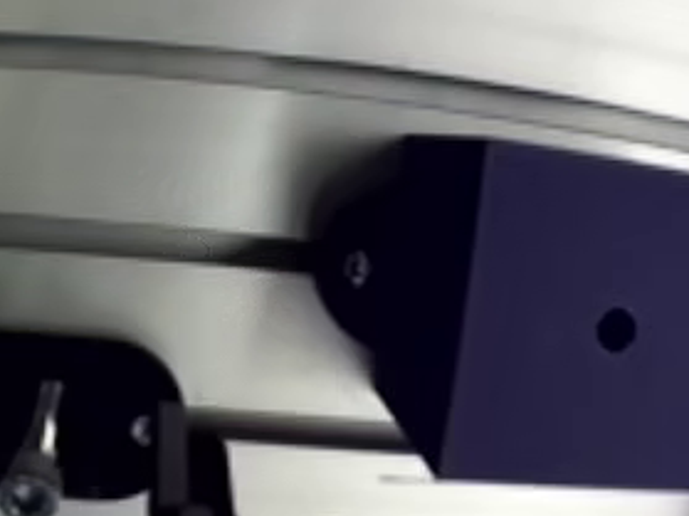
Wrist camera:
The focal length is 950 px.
What distance is the surface at <591, 440> from the camera at in centimeters?
Answer:
20.8
I'd like to know which is nearer the camera: the surface at <663, 448> or the surface at <43, 302>.
Answer:
surface at <663, 448>
What is the distance between the camera and the surface at <292, 403> in centimeters?
Answer:
26.7
What's the depth of the surface at <635, 137> in this frame in centimeters?
Answer:
28.1
distance from the surface at <275, 38> to the surface at <635, 137> in centimeters?
Answer:
11.4
What's the depth of the surface at <512, 50> in this frame in centimeters?
Answer:
26.4
In three-dimensional space, how far apart are the surface at <43, 302> and the surface at <663, 448> in centimeters?
Answer:
16.6
What depth would a depth sensor at the camera report for the surface at <275, 38> in centimeters?
Answer:
25.2
